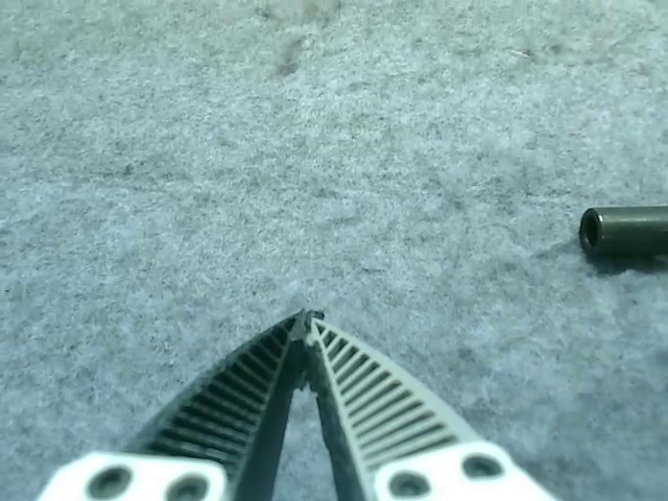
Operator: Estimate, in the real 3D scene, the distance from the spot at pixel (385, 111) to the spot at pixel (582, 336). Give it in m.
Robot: 0.129
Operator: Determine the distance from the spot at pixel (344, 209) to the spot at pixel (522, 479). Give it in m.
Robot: 0.142
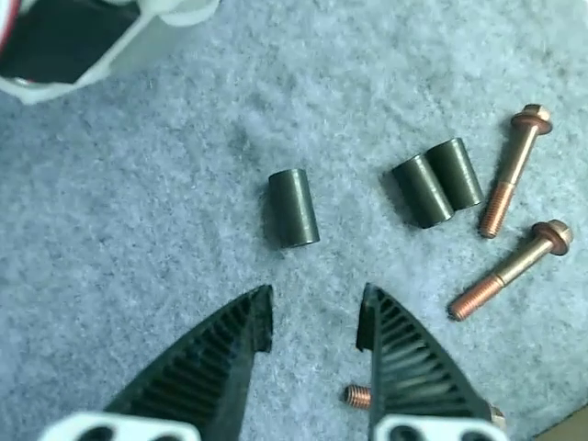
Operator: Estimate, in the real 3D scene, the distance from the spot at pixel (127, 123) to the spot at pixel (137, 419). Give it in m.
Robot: 0.147
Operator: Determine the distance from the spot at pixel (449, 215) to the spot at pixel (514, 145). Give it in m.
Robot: 0.060
